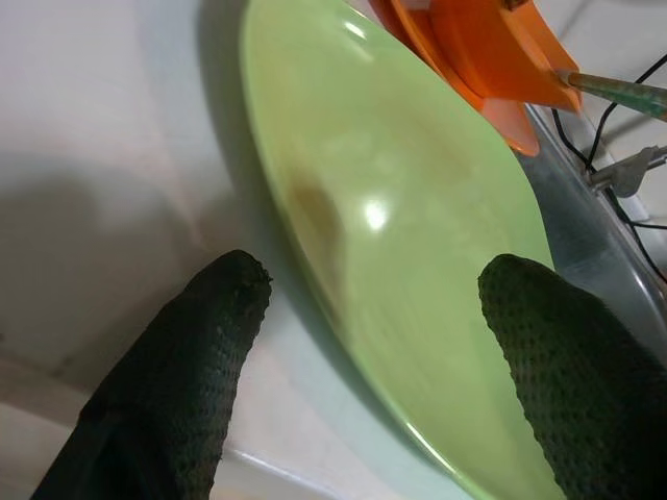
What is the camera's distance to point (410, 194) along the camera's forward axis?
19.4 centimetres

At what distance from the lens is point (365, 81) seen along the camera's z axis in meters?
0.201

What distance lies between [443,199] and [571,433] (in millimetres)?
160

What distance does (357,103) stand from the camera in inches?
7.52

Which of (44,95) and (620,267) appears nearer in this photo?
(44,95)

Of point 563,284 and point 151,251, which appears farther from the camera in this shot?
point 151,251

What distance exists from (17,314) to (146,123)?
0.197 feet

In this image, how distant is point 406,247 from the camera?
178 millimetres

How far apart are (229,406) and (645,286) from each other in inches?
29.32

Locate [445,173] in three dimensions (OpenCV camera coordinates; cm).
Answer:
(5.9, -4.4, 22.9)

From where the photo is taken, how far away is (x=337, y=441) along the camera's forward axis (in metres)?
0.123

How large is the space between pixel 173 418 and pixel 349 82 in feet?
0.553

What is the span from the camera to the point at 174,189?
0.113m

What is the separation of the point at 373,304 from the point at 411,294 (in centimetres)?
2.6

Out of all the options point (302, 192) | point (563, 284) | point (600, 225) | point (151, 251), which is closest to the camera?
point (563, 284)

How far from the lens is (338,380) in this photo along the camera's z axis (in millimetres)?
128

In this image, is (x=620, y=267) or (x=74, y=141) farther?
(x=620, y=267)

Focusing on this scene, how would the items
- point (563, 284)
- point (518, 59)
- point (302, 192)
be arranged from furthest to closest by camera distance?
point (518, 59), point (302, 192), point (563, 284)

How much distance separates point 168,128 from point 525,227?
9.00 inches

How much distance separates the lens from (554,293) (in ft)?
0.257

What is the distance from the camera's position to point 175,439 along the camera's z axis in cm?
6.0

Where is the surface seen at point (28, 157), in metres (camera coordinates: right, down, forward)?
(-0.067, -0.021, 0.090)

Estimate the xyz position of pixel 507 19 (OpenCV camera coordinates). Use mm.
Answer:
(104, -144, 253)
